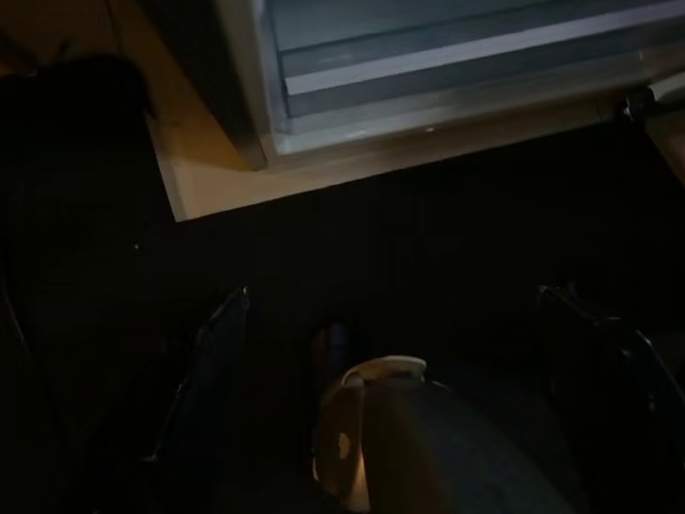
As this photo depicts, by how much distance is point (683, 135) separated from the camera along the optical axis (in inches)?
23.65

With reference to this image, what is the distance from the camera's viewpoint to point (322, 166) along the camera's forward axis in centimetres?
64.7

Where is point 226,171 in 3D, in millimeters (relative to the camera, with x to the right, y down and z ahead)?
(-142, -104, 640)

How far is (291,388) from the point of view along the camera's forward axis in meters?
0.648

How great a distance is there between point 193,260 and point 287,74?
343mm

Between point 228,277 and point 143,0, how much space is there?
495 mm

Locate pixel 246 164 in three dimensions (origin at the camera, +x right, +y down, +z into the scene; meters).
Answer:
(-0.109, -0.106, 0.596)

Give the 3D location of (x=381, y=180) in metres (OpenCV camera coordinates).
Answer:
(0.049, -0.097, 0.655)

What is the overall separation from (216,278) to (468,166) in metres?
0.350

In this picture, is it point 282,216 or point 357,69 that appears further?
point 282,216

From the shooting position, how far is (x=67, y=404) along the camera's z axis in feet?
2.008

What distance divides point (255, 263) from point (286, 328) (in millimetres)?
89

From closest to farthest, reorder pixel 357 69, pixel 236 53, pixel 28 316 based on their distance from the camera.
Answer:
pixel 236 53
pixel 357 69
pixel 28 316

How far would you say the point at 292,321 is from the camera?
0.650m

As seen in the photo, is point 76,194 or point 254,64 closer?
point 254,64

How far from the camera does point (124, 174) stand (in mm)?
628

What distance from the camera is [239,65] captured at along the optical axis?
0.820 ft

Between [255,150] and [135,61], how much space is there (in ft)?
0.840

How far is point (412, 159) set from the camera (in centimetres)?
65.5

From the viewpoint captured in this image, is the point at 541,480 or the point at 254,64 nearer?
the point at 541,480

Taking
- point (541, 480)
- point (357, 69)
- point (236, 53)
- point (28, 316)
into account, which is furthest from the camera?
point (28, 316)

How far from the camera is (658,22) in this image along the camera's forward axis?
403 millimetres
